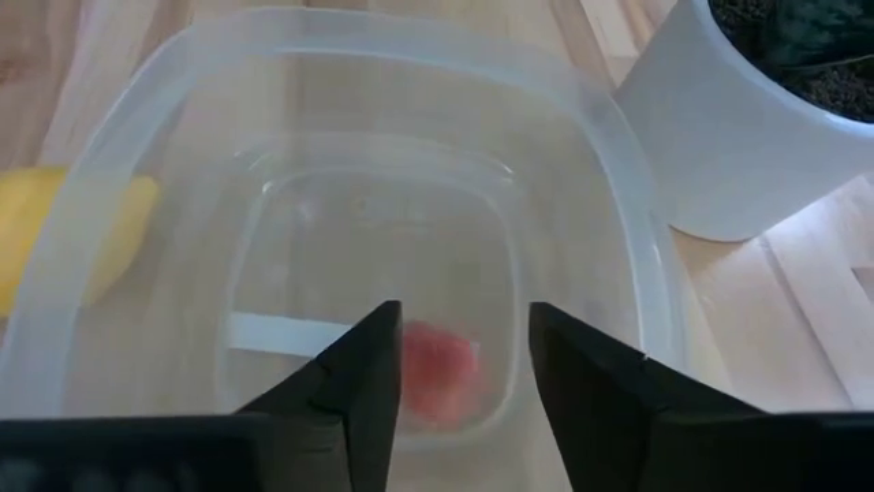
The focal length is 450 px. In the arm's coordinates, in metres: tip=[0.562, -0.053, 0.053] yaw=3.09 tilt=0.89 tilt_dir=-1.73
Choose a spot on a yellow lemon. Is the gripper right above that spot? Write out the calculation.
Yellow lemon: at (29, 183)
Spot straight below the gripper: (448, 368)
Offset right in the picture ≈ -0.124 m
Offset up in the picture ≈ 0.038 m
Picture right, in the arm's axes = (cos(yaw), sin(yaw)) = (cos(3.09), sin(3.09)) = (-0.999, 0.052)
Picture up, in the arm's axes = (-sin(yaw), cos(yaw)) = (-0.052, -0.999)
Move = offset right × picture right + offset up × picture up = -0.124 × (-0.999, 0.052) + 0.038 × (-0.052, -0.999) = (0.122, -0.044) m
Target = tip + move = (0.562, -0.053) + (0.122, -0.044) = (0.684, -0.097) m
Distance to move = √(0.122² + (-0.044)²) = 0.130 m
Lined up (within 0.02 m)? 0.130 ≥ 0.02, so no
